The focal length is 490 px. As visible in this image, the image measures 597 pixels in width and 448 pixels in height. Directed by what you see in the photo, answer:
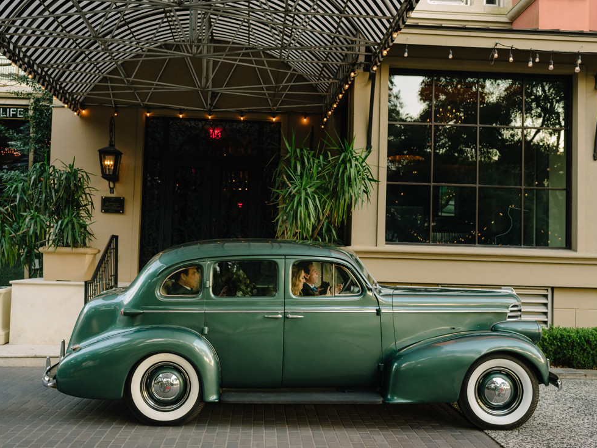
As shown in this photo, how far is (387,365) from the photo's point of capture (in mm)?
4702

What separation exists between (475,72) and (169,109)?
5781 mm

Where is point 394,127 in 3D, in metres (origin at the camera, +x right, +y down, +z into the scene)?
(1.59, -1.60, 8.19)

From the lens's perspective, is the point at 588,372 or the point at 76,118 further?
the point at 76,118

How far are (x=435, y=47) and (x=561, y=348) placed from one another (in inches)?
190

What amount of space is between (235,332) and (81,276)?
3.83 metres

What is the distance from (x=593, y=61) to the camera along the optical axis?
7.99 metres

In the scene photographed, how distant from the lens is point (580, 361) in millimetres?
6888

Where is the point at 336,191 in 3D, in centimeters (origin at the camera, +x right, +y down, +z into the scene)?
(56, -47, 715)

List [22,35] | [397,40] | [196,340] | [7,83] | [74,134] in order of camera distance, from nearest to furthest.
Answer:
1. [196,340]
2. [22,35]
3. [397,40]
4. [74,134]
5. [7,83]

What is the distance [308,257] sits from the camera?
192 inches

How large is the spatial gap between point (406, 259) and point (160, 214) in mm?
4956

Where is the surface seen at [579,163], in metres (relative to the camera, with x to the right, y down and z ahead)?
(4.55, -0.97, 7.97)

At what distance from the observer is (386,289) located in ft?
16.9

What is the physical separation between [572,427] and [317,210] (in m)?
4.04

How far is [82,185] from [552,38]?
7.51m

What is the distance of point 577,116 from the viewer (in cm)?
805

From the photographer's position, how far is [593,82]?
8.09m

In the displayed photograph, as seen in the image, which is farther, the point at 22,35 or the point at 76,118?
the point at 76,118

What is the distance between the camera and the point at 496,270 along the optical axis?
778 cm

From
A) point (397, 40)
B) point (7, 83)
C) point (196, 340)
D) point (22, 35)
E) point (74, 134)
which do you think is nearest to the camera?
point (196, 340)

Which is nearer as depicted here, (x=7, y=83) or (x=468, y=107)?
(x=468, y=107)

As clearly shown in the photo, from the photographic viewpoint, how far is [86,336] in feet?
15.6
